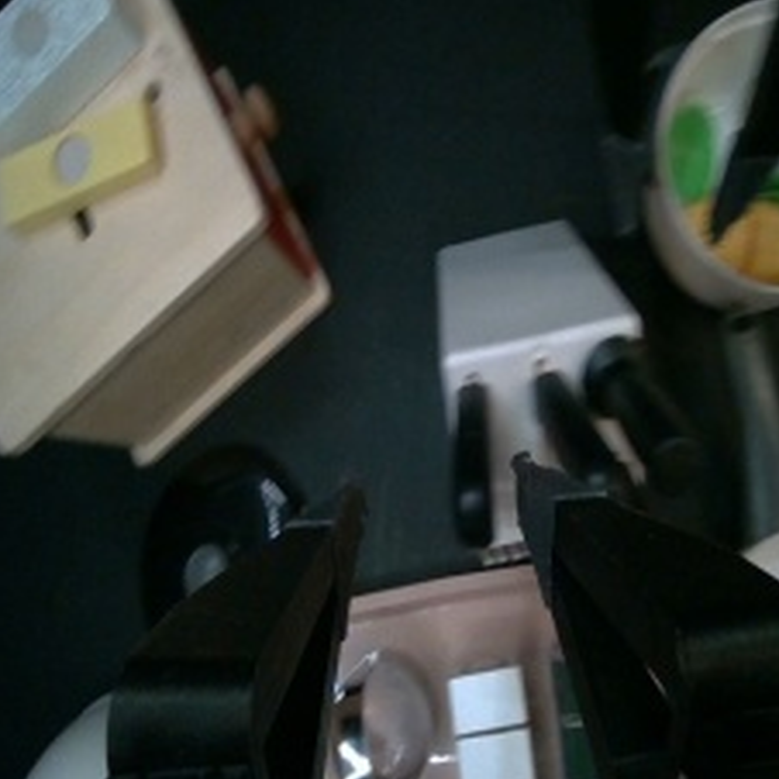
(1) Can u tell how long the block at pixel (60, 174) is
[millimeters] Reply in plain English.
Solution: 68 mm end to end.
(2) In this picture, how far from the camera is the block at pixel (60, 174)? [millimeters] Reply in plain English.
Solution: Depth: 217 mm.
